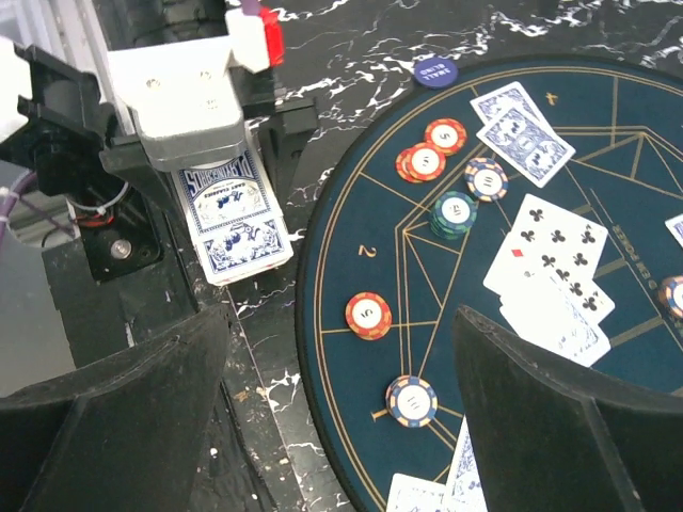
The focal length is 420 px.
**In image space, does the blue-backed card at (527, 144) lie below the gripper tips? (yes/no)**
No.

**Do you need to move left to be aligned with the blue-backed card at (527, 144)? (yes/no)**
No

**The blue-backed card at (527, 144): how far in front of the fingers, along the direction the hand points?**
Ignoring sideways offset, the blue-backed card at (527, 144) is ahead of the fingertips along the tool axis by 30.3 centimeters.

